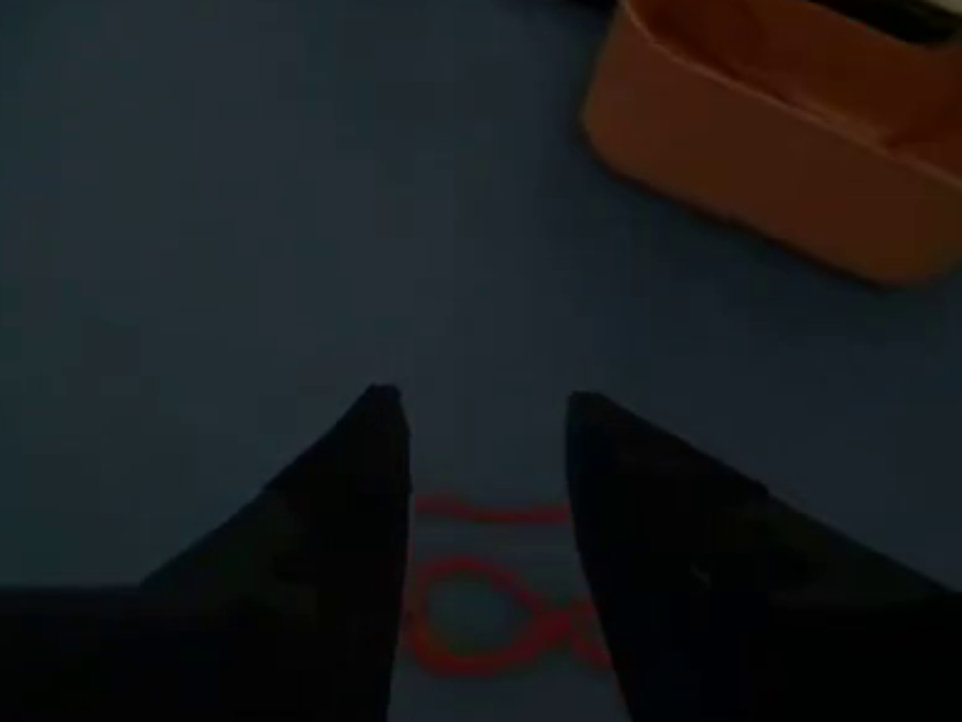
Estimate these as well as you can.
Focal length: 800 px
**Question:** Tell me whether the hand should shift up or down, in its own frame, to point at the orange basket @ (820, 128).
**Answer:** up

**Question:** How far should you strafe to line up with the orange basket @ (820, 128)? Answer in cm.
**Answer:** right 10.6

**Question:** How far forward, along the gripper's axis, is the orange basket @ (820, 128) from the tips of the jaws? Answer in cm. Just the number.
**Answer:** 13.8

